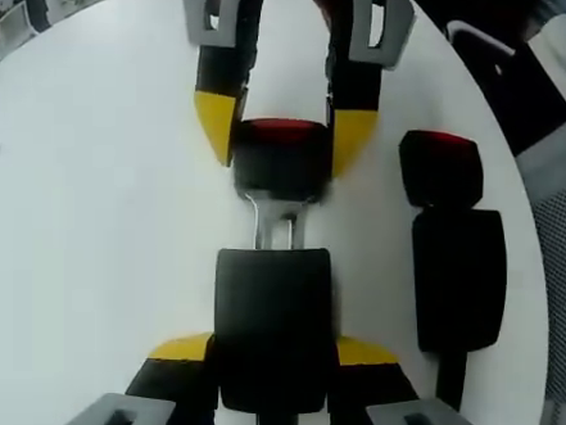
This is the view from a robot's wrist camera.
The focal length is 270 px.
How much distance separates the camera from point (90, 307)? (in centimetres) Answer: 12.7 centimetres.
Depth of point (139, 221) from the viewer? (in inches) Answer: 5.9 inches.
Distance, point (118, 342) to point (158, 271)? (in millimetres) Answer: 49 millimetres.
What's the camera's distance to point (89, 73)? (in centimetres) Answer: 22.1 centimetres.
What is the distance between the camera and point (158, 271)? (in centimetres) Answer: 13.7 centimetres.
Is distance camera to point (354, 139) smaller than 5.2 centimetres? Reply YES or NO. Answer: NO.
